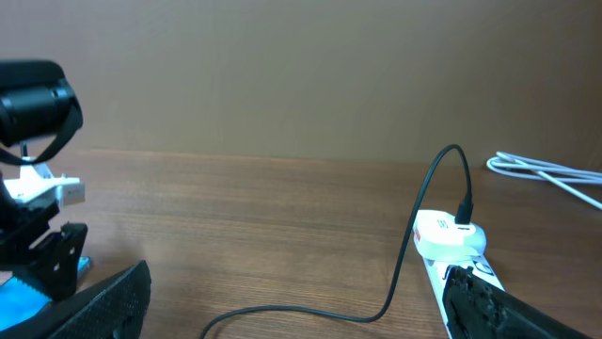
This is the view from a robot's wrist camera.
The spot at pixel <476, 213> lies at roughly 46 cm from the camera.
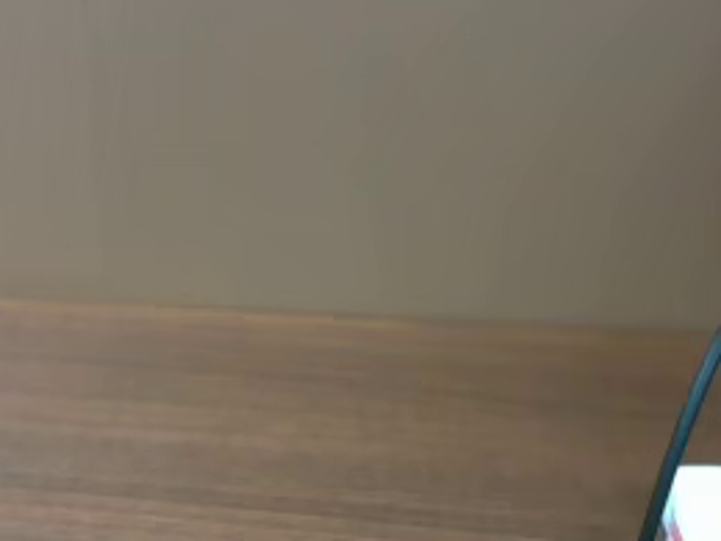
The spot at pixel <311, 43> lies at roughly 58 cm from the camera.
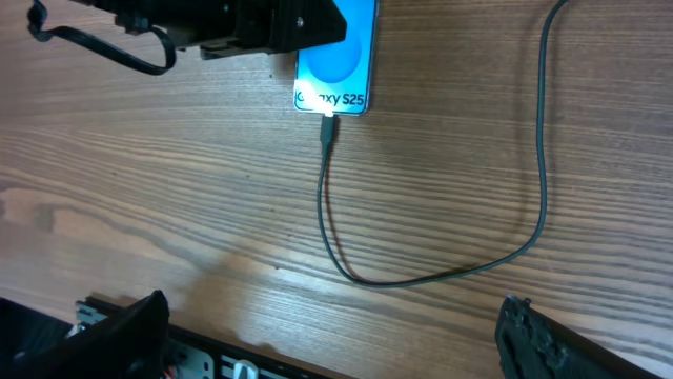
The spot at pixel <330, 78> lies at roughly 29 cm from the camera.
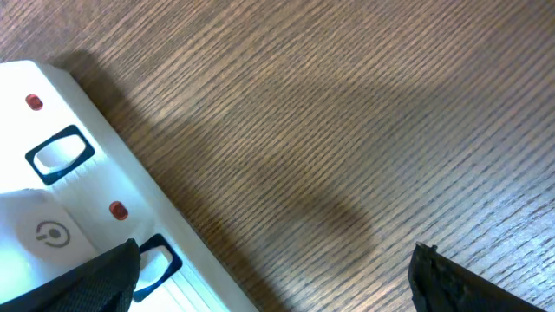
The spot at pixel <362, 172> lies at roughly 11 cm from the camera.
